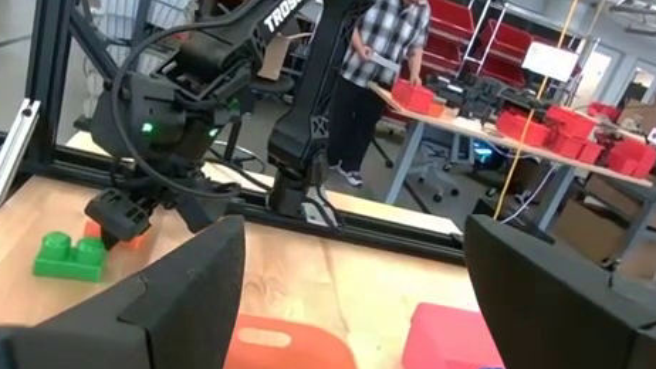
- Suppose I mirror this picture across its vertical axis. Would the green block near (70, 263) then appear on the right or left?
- right
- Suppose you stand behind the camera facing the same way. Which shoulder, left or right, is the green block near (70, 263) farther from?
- right
